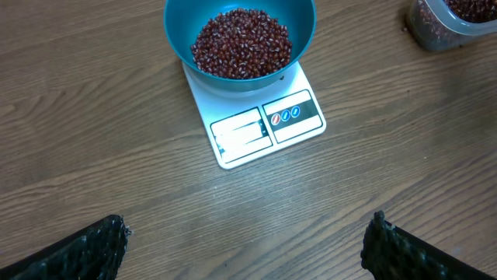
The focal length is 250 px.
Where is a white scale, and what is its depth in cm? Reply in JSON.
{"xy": [259, 120], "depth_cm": 33.0}
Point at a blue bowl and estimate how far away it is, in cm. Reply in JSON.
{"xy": [189, 14], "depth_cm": 31.2}
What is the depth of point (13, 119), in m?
0.344
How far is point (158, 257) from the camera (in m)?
0.303
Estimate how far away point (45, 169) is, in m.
0.327
